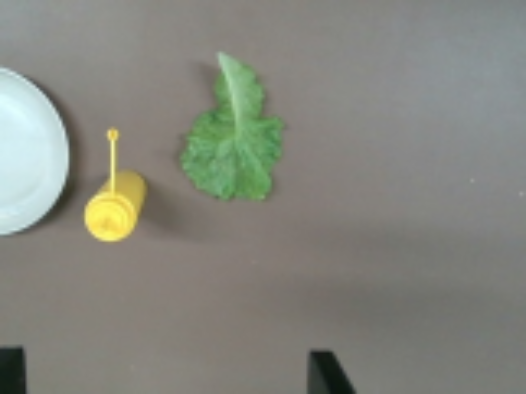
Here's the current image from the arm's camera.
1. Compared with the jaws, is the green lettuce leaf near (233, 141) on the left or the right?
right
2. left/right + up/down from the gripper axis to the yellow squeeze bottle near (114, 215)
67 millimetres to the left, 2 millimetres up
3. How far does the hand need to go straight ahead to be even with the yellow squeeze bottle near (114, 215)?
276 millimetres
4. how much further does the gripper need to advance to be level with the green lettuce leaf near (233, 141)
400 millimetres
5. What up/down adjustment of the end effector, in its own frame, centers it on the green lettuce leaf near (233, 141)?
65 millimetres up
